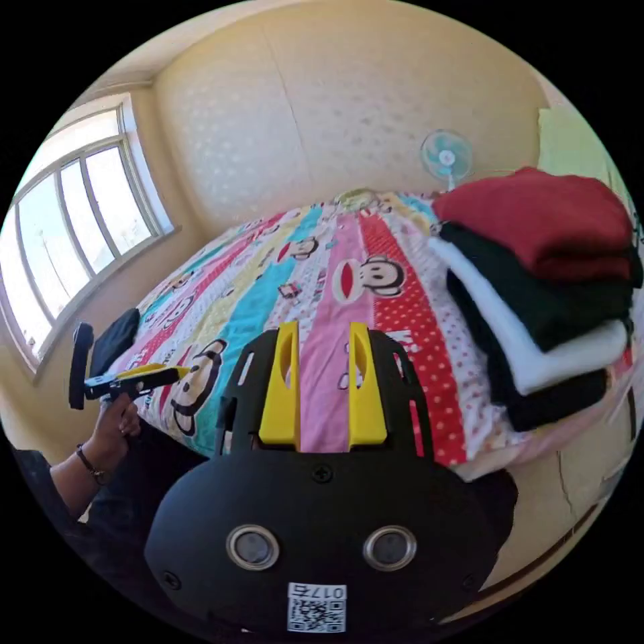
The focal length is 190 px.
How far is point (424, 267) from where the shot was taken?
41.0 centimetres

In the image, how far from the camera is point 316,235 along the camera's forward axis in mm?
768

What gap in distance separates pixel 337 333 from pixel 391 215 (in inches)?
30.77

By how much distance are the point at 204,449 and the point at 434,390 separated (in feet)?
1.179

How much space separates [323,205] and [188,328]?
1307 millimetres

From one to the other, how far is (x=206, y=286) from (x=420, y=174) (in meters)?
1.656

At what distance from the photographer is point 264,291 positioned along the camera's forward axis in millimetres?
492

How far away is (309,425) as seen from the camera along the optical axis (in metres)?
0.216

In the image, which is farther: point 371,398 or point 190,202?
point 190,202

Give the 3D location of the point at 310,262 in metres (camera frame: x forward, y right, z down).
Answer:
(0.576, -0.038, -0.209)

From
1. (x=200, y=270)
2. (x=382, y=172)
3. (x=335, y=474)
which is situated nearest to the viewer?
(x=335, y=474)

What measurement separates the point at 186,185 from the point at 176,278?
1377 millimetres

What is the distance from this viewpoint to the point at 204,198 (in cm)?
141.0

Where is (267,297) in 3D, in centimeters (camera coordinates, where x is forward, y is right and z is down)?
(46.3, -13.8, -7.8)

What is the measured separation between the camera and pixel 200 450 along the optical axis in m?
0.239

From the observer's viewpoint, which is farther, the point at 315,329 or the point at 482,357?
the point at 315,329

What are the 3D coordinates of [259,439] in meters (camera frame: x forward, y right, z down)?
(0.060, -0.023, 0.041)

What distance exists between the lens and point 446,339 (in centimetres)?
25.5

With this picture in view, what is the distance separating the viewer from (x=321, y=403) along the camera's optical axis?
231 mm

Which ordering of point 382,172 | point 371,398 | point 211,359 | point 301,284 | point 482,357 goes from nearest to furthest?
point 371,398 < point 482,357 < point 211,359 < point 301,284 < point 382,172

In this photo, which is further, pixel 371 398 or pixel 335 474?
pixel 371 398

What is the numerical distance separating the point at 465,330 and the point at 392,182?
1489mm

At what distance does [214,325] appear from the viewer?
16.84 inches
